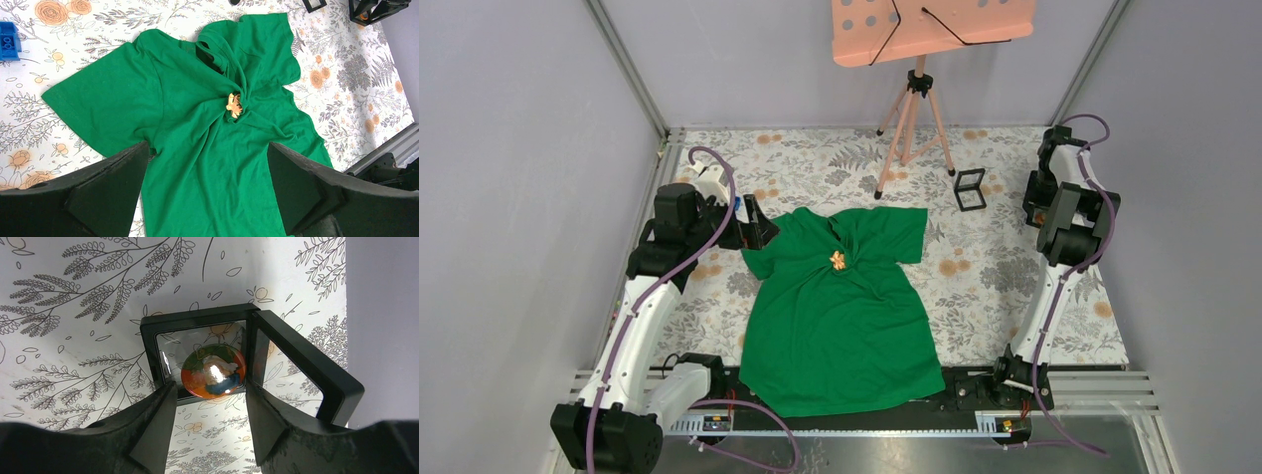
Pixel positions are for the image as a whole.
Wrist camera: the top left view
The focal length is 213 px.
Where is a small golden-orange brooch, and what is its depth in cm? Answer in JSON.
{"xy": [233, 105], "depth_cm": 37.3}
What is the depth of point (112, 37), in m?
0.334
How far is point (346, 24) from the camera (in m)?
0.592
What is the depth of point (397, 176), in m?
0.477
